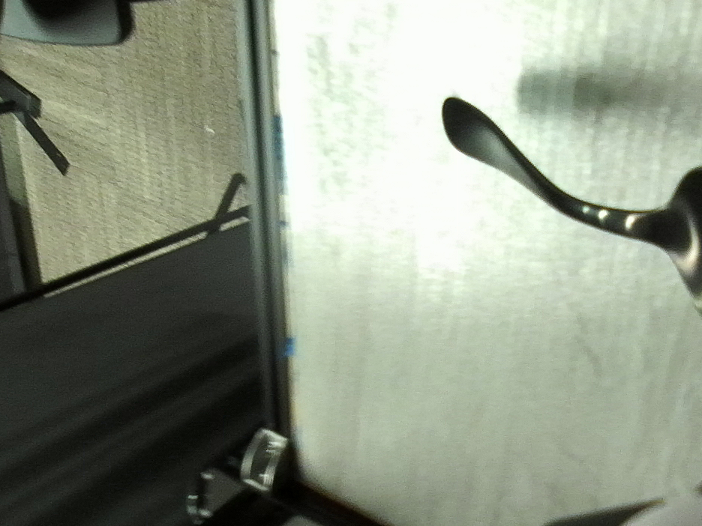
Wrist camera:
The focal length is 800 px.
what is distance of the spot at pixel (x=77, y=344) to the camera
1359 millimeters.
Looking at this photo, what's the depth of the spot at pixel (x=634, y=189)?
It's about 281 millimeters away.
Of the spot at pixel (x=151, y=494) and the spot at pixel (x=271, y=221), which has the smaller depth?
Looks like the spot at pixel (x=271, y=221).
